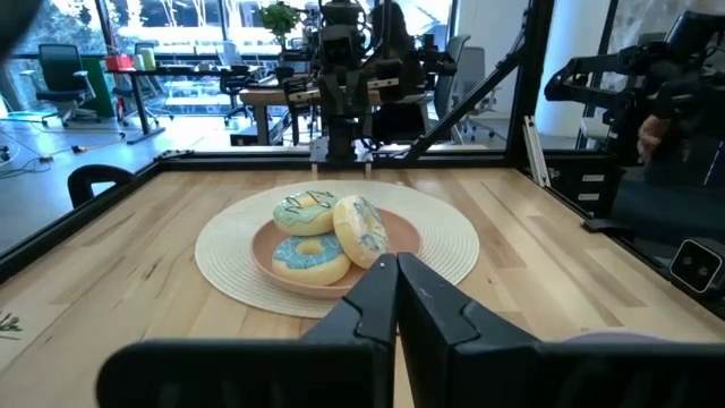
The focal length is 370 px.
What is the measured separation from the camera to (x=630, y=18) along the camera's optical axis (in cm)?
242.7

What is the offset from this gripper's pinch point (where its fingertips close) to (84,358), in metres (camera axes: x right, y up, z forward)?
(-0.238, -0.104, 0.186)

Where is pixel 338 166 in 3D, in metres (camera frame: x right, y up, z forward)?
(-0.055, 0.084, 0.749)

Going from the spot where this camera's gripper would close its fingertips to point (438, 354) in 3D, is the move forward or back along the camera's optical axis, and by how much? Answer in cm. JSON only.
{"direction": "back", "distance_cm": 4.5}

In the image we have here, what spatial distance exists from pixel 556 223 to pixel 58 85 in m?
5.34

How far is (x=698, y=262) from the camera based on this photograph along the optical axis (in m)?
0.37

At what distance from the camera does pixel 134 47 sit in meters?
3.84

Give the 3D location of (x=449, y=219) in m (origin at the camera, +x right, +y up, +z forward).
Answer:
(0.123, -0.017, 0.537)

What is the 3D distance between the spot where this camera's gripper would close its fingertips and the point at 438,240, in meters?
0.38

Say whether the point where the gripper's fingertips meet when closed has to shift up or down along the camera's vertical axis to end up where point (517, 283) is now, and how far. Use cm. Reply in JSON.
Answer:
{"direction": "down", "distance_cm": 6.3}

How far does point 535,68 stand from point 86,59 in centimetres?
494.8

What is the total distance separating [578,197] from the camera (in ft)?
2.63

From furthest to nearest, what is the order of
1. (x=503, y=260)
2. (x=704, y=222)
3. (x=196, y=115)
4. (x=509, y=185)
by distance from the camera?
(x=196, y=115) → (x=704, y=222) → (x=509, y=185) → (x=503, y=260)

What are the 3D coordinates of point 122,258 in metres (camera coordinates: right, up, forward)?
(-0.288, -0.061, 0.432)

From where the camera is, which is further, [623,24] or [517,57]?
[623,24]

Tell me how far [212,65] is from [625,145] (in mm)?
3964

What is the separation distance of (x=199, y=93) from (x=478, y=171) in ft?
13.58

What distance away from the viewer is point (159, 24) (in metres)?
3.79

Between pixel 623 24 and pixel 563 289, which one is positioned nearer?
pixel 563 289

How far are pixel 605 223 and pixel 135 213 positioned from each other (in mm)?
686

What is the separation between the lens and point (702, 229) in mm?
1169

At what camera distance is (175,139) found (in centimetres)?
377.1

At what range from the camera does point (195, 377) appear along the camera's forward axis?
35 millimetres

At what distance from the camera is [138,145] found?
3.69m

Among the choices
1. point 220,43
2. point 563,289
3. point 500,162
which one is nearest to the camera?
point 563,289

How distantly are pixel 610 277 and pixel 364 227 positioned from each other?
0.28 metres

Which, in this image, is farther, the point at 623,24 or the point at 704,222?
the point at 623,24
